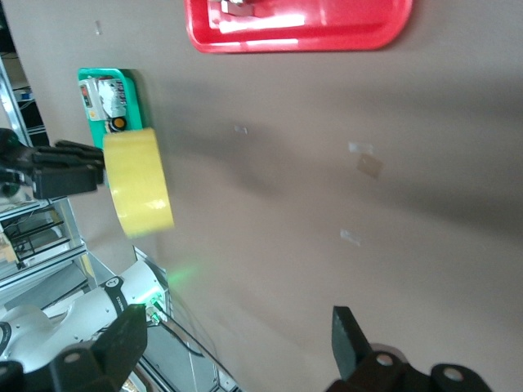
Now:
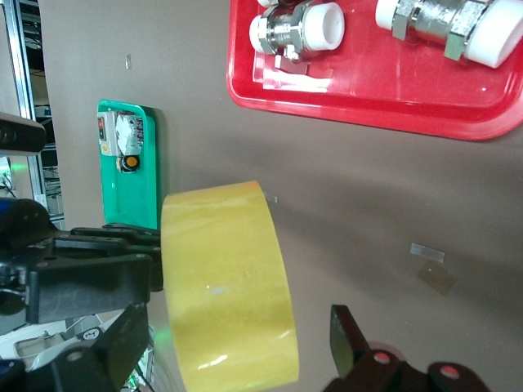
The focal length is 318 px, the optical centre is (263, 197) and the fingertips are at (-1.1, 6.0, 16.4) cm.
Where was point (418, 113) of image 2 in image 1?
[336, 33]
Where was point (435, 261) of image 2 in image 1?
[367, 153]
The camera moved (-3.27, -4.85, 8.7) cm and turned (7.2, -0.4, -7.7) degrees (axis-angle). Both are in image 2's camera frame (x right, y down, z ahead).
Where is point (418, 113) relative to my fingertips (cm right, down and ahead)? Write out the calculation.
In image 1: (336, 33)
Lens distortion: small
With the camera's turn undone = (336, 33) rotated by (-7.2, 0.4, 7.7) degrees = (352, 91)
Disparity in x = 352 - 418 = -66 px
Pixels from centre = 352 - 263 = 89 px
Depth = (focal length * move right - pixels from centre * move ahead) / disparity = (318 * (-3.27) - 89 * 8.7) / (-66) = (-1039.86 - 774.3) / (-66) = -1814.16 / (-66) = 27.5 cm
Right of the camera ≈ 13.5 cm
Down from the camera ≈ -7.3 cm
Offset = (right, down, depth) - fingertips = (13.5, -7.3, 27.5) - (-1.1, 6.0, 16.4) = (14.6, -13.3, 11.1) cm
Between the fingers? no
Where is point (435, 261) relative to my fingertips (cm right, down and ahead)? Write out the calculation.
In image 1: (367, 153)
Lens distortion: small
With the camera's turn undone = (367, 153) rotated by (-7.2, 0.4, 7.7) degrees = (371, 207)
Disparity in x = 371 - 435 = -64 px
Pixels from centre = 371 - 263 = 108 px
Depth = (focal length * move right - pixels from centre * move ahead) / disparity = (318 * (-3.27) - 108 * 8.7) / (-64) = (-1039.86 - 939.6) / (-64) = -1979.46 / (-64) = 30.9 cm
Right of the camera ≈ 17.0 cm
Down from the camera ≈ 6.3 cm
Offset = (right, down, depth) - fingertips = (17.0, 6.3, 30.9) - (-1.1, 6.0, 16.4) = (18.1, 0.3, 14.5) cm
Between the fingers? no
